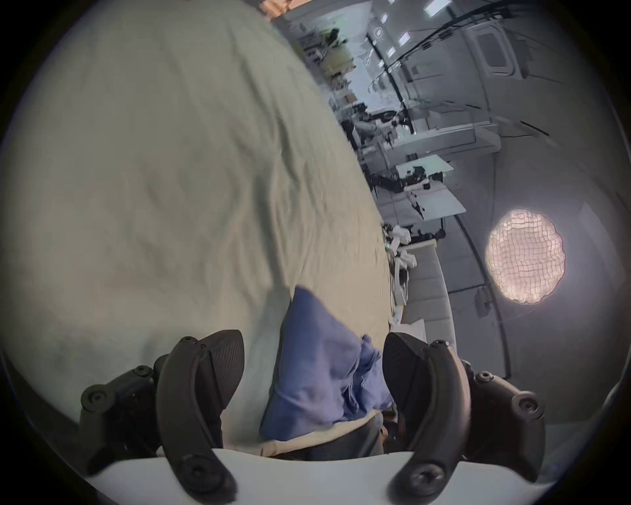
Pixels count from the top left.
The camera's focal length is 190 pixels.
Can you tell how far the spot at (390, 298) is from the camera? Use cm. The depth is 86.4 centimetres.
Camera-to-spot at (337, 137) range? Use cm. It's 64.3 centimetres away.
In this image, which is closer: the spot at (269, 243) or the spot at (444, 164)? The spot at (269, 243) is nearer the lens.
